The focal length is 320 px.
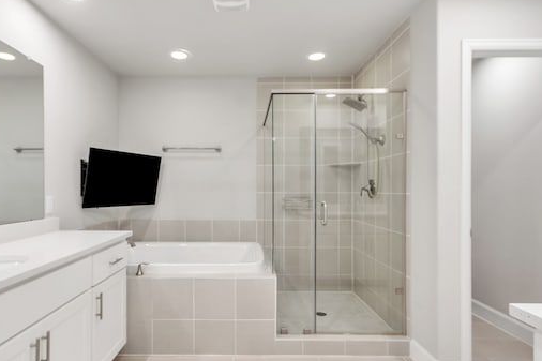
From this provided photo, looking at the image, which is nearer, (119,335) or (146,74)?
(119,335)

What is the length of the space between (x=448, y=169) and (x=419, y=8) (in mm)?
1131

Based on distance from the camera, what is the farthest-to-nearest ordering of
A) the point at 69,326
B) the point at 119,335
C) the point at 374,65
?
1. the point at 374,65
2. the point at 119,335
3. the point at 69,326

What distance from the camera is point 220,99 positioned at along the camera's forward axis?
11.6 feet

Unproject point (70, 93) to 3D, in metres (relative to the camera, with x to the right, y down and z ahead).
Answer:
(-1.58, -0.68, 2.44)

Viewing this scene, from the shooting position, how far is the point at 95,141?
9.41 ft

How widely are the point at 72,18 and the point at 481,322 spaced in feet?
13.5

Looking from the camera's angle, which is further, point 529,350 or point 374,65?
point 374,65

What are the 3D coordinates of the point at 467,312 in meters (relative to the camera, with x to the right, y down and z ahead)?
(1.18, 0.80, 1.99)

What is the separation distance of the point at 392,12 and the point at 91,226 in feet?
9.67

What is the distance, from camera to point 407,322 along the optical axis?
7.76 ft

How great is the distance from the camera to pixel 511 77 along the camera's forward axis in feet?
9.44

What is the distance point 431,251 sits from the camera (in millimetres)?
2088

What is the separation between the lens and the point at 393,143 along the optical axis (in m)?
2.52

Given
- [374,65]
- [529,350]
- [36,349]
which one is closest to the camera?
[36,349]

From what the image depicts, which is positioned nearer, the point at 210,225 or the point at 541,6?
the point at 541,6

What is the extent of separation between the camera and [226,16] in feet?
7.57

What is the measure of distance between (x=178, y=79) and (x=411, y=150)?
2.49 meters

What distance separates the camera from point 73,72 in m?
2.51

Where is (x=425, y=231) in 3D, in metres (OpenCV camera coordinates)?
(0.99, 0.34, 2.14)

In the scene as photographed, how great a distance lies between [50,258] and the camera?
4.16ft

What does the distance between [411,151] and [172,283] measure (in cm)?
193

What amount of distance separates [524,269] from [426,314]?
1.16 metres
